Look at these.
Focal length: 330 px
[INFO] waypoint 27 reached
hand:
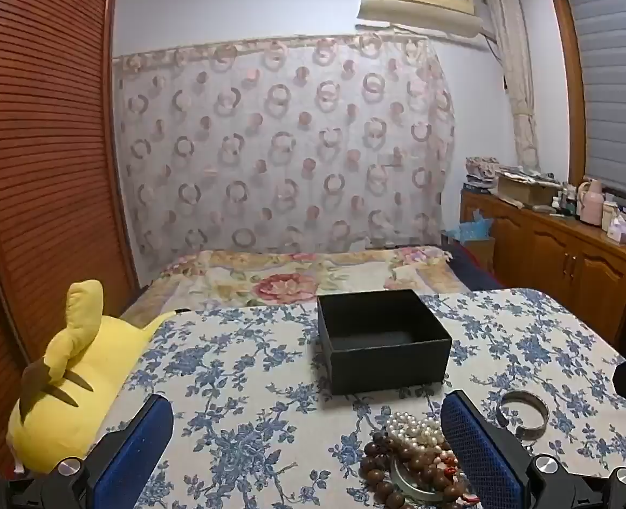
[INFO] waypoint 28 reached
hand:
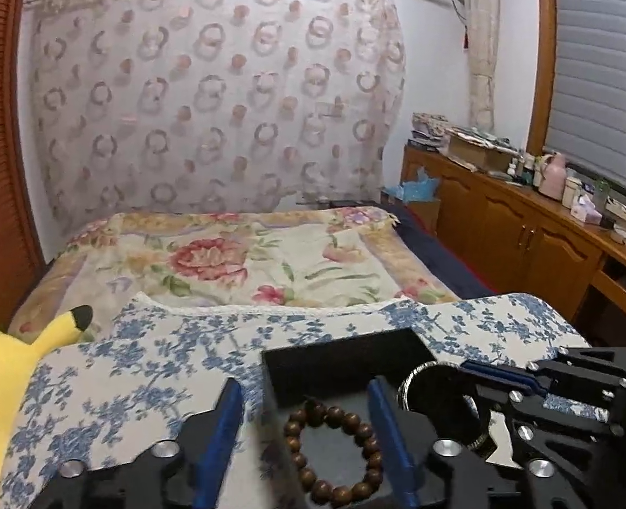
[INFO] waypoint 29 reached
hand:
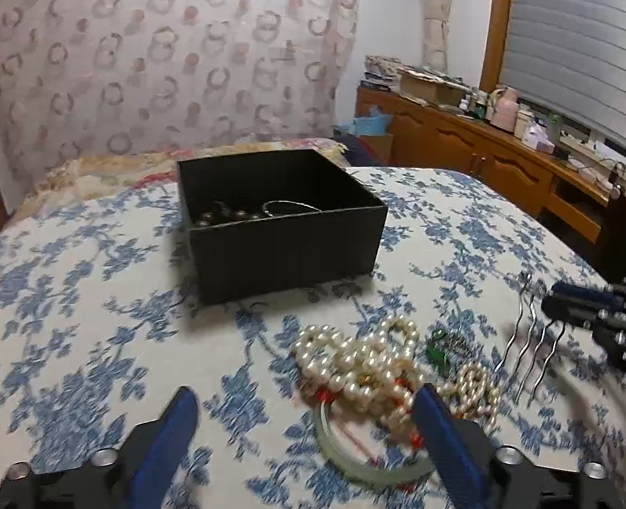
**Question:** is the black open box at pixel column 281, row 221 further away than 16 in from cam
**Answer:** no

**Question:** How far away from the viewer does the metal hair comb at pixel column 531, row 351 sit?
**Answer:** 7.7 in

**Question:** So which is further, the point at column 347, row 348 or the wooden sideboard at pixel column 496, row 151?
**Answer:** the wooden sideboard at pixel column 496, row 151

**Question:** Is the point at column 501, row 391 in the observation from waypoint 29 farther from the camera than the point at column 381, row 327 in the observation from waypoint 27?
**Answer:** no

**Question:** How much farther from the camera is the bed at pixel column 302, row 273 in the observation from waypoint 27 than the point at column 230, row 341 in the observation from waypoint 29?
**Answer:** 48.1 in

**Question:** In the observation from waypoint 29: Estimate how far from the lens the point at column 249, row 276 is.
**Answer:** 8.0 in

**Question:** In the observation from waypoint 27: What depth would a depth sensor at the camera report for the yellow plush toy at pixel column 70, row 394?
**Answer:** 16.5 in

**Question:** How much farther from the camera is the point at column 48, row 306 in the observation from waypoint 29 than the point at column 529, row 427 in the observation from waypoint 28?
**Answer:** 2.7 in

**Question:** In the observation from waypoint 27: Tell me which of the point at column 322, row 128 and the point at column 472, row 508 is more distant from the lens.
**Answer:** the point at column 322, row 128

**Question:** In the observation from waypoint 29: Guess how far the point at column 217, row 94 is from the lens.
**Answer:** 72.3 in

